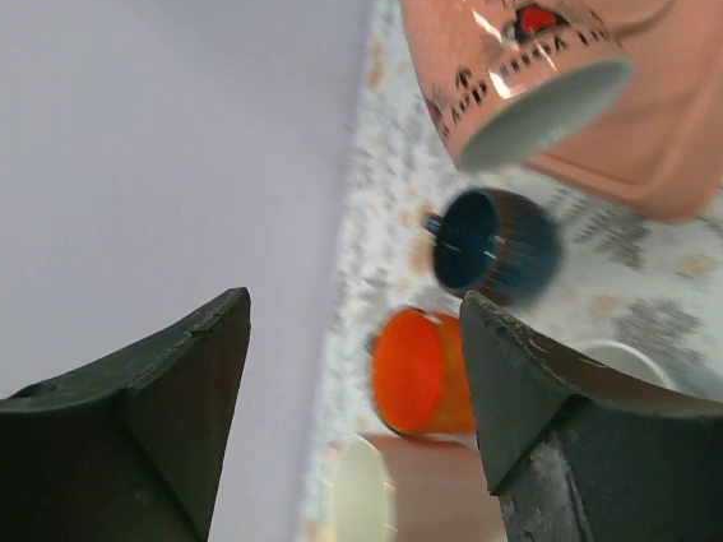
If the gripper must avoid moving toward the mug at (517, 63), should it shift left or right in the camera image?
left

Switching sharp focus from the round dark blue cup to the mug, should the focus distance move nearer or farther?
nearer

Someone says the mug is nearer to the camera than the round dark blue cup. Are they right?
yes

